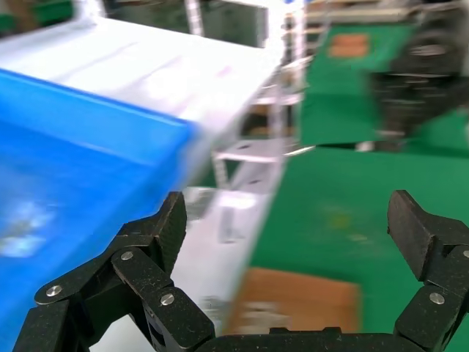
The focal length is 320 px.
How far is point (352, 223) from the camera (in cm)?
65.6
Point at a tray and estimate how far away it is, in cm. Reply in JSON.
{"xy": [40, 213], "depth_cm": 33.3}
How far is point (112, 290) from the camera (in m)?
0.100
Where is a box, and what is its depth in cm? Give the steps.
Pixel: (305, 301)
Edges: (234, 301), (358, 298)
Size in the image = sqrt((358 - 234)^2 + (301 - 298)^2) = 124 px
True size ≈ 20.3 cm
Distance = focal length * true size / size in the image = 320 * 20.3 / 124 = 52.4 cm
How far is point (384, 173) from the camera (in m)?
0.773
